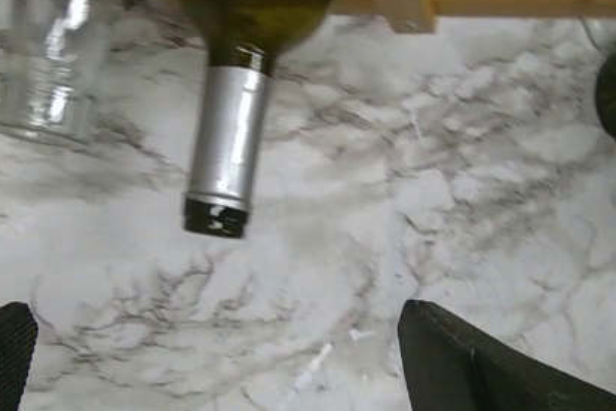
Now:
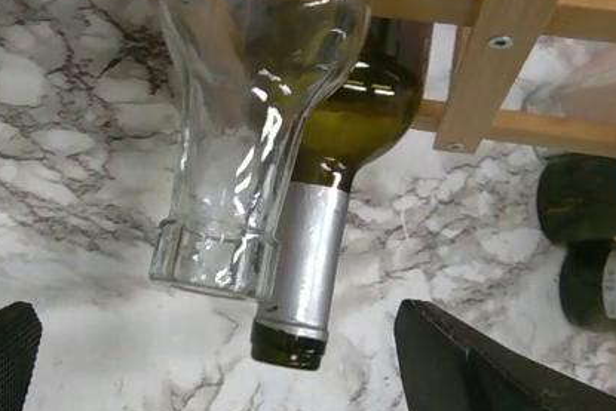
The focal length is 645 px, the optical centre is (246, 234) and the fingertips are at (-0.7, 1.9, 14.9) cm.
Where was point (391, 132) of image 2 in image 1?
[310, 15]
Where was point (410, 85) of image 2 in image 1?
out of view
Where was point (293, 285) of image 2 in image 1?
[211, 160]
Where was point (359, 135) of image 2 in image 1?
[277, 19]
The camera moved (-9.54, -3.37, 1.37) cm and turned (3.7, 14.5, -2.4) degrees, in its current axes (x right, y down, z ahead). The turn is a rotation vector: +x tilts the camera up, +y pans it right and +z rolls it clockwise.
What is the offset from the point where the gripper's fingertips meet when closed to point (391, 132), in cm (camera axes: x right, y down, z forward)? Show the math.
In image 1: (310, 15)
Lens distortion: small
Without the rotation = (310, 15) rotated by (-3.7, -14.5, 2.4) degrees = (154, 59)
Shift in x = 154 - 391 = -237 px
Pixels from centre = 154 - 246 = -92 px
Depth = (focal length * move right - pixels from centre * move ahead) / shift = (645 * (-9.54) - (-92) * 1.37) / (-237) = (-6153.3 - (-126.04)) / (-237) = -6027.26 / (-237) = 25.4 cm
Right of the camera = (x - centre x) * depth / focal length = (391 - 246) * 25.4 / 645 = 5.7 cm
Down from the camera = (y - centre y) * depth / focal length = (132 - 234) * 25.4 / 645 = -4.0 cm
Offset = (right, down, depth) - fingertips = (5.7, -4.0, 25.4) - (-0.7, 1.9, 14.9) = (6.4, -5.9, 10.5) cm
Is that point where the fingertips would close? no
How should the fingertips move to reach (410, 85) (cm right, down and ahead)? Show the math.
In image 1: out of view, so can't triangulate
Depth ~ 24.9 cm
Right of the camera = (x - centre x) * depth / focal length = (410 - 246) * 24.9 / 645 = 6.3 cm
Down from the camera = (y - centre y) * depth / focal length = (85 - 234) * 24.9 / 645 = -5.8 cm
Offset = (right, down, depth) - fingertips = (6.3, -5.8, 24.9) - (-0.7, 1.9, 14.9) = (7.0, -7.7, 10.0) cm
Is that point where the fingertips would close? no
